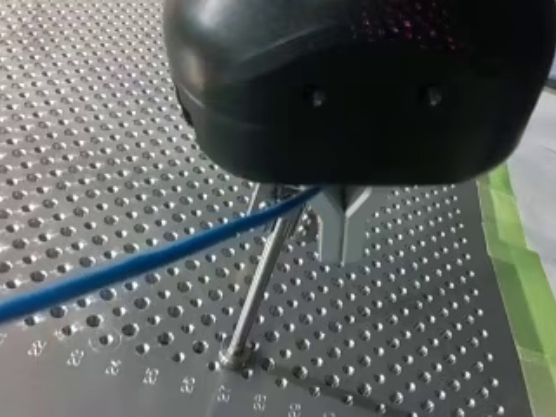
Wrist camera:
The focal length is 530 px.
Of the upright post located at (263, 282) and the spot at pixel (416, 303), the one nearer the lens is the upright post located at (263, 282).
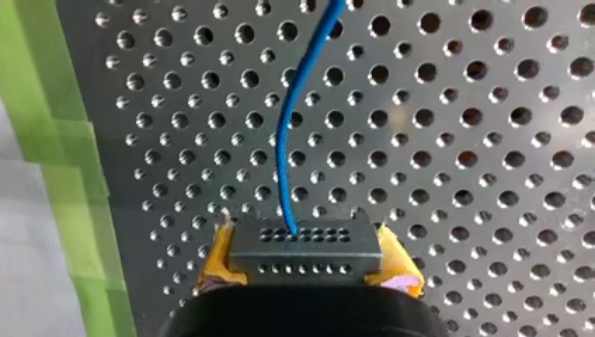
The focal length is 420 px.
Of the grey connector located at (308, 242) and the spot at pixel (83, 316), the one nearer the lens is the grey connector located at (308, 242).
